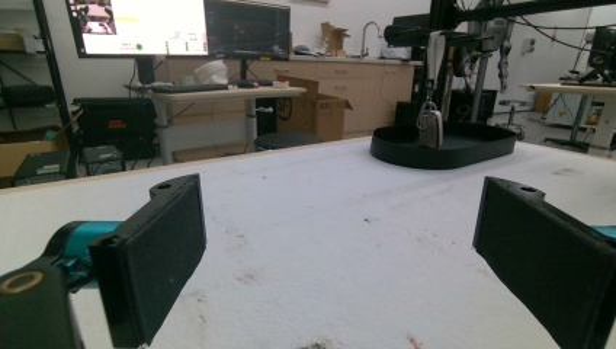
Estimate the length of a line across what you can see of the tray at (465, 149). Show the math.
True size ≈ 23.8 cm
Edge pixels: (371, 145), (513, 145)
Size in pixels = 513 - 371 = 142 px
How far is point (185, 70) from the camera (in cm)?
170.9
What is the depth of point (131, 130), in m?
1.837
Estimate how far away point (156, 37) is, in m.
1.506
